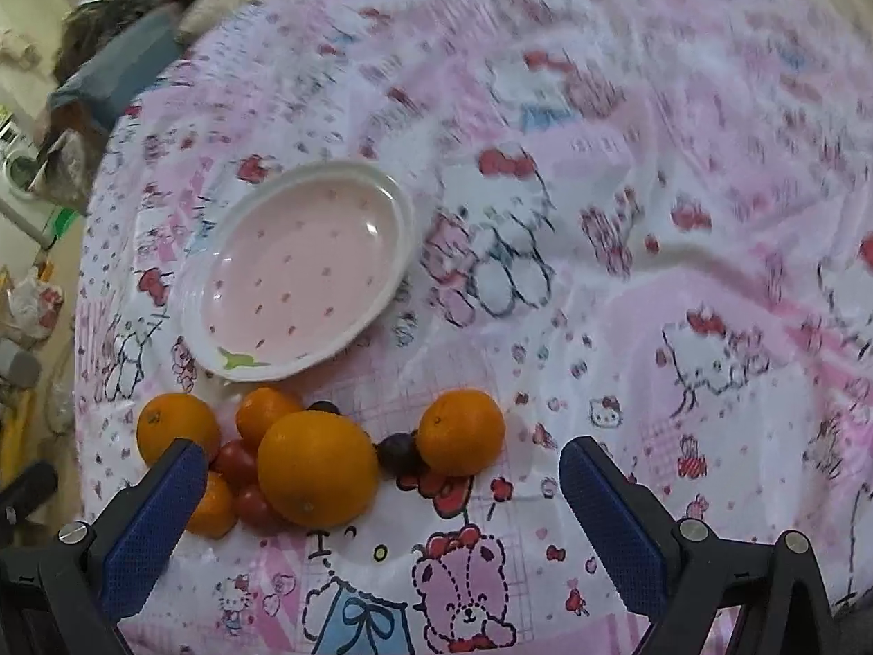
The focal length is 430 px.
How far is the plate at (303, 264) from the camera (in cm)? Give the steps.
True size ≈ 19.7 cm
Opposite edges: (200, 363), (391, 178)
Apparent size = √((391 - 200)² + (363 - 178)²) = 266 px
Distance = focal length × true size / apparent size = 430 × 19.7 / 266 = 31.8 cm
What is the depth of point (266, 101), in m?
0.498
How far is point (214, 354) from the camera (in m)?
0.290
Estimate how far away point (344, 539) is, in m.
0.206
